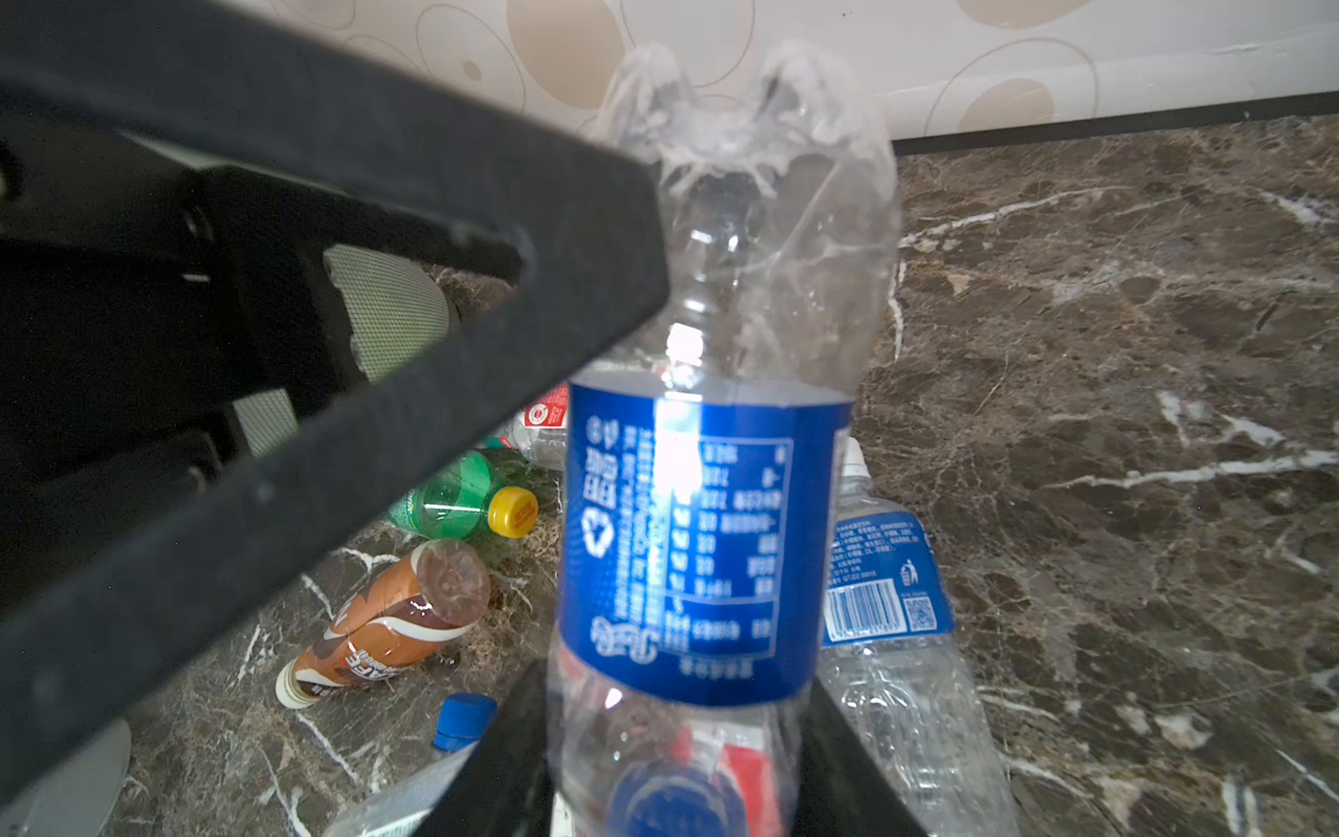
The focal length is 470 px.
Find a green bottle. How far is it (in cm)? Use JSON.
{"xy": [462, 501], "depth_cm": 31.1}
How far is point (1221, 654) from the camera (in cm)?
19.2
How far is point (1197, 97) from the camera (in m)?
0.298
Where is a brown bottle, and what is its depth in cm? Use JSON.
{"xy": [425, 600], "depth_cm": 27.0}
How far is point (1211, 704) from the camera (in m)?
0.188
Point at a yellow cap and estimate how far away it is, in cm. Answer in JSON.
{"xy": [513, 510], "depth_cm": 29.7}
